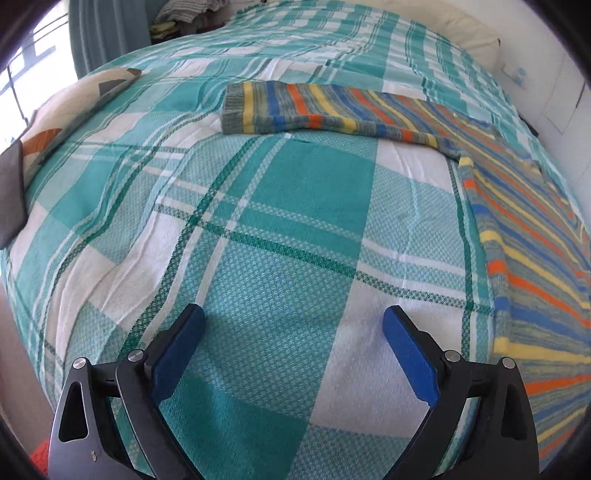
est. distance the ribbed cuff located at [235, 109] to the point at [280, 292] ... 17.2 cm
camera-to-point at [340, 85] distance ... 23.4 cm
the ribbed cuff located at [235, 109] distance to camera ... 17.9 cm
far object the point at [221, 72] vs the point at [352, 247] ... The point at [221, 72]
